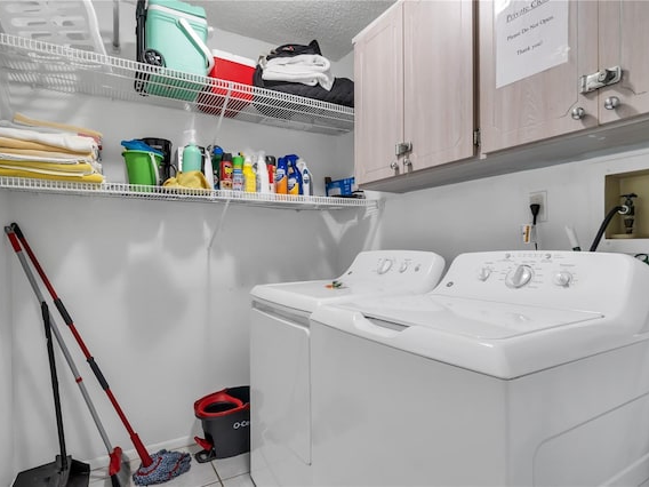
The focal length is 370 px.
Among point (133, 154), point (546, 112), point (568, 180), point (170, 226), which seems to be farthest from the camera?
point (170, 226)

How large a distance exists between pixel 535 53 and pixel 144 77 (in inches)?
63.5

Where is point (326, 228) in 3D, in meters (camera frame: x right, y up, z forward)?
(0.01, 0.11, 2.75)

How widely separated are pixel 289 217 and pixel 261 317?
40.7 inches

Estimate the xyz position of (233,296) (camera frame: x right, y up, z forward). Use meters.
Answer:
(-0.58, -0.34, 2.40)

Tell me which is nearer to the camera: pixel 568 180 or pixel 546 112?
pixel 546 112

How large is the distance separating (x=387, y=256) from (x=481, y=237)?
1.46ft

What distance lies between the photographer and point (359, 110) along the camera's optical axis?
1.89 m

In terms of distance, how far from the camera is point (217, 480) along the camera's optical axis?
1913 mm

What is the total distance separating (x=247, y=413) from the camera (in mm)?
2083

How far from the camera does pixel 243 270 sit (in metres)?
2.43

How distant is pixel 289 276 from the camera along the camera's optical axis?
2589 mm

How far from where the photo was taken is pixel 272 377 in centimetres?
158

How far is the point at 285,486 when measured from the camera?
1497mm

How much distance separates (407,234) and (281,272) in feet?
2.98

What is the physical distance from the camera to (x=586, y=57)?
100cm

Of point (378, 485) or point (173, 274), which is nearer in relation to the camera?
point (378, 485)

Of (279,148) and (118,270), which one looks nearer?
(118,270)

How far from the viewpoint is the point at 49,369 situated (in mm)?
1902

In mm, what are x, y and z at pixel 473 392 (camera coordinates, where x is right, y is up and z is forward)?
(282, -282, 703)

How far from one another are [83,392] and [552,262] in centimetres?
211

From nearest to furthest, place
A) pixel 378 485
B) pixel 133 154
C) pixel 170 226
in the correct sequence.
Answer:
pixel 378 485 → pixel 133 154 → pixel 170 226

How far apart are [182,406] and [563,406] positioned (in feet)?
6.82
